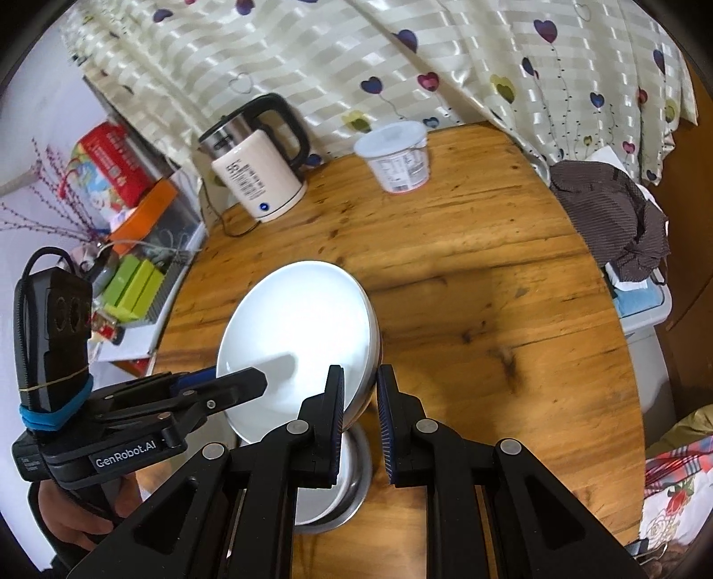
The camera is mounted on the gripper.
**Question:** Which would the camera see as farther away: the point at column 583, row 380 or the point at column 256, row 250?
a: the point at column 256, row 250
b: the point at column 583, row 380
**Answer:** a

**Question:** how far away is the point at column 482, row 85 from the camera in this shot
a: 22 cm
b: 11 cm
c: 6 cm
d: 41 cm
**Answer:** d

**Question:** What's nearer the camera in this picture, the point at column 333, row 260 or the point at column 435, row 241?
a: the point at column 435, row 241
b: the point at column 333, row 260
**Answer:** a

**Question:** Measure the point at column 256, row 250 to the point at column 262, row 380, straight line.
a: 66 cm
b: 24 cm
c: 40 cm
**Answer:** c

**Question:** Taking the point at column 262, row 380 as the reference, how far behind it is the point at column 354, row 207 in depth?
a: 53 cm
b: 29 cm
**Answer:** b

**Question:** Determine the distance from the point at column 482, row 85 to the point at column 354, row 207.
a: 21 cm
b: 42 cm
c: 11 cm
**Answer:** b

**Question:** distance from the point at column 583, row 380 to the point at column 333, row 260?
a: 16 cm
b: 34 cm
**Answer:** b

